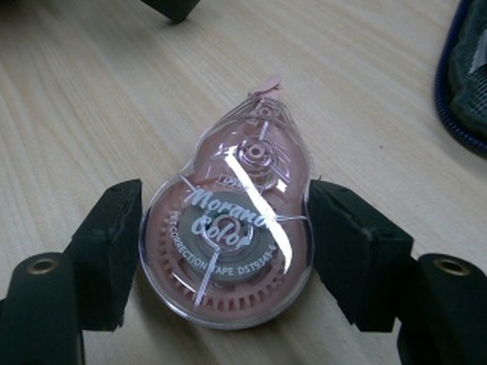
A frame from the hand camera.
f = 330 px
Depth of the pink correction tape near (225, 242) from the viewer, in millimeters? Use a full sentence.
The depth of the pink correction tape near (225, 242) is 83 mm.
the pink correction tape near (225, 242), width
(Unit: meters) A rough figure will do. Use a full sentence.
In reality, the pink correction tape near (225, 242) is 0.04 m wide.
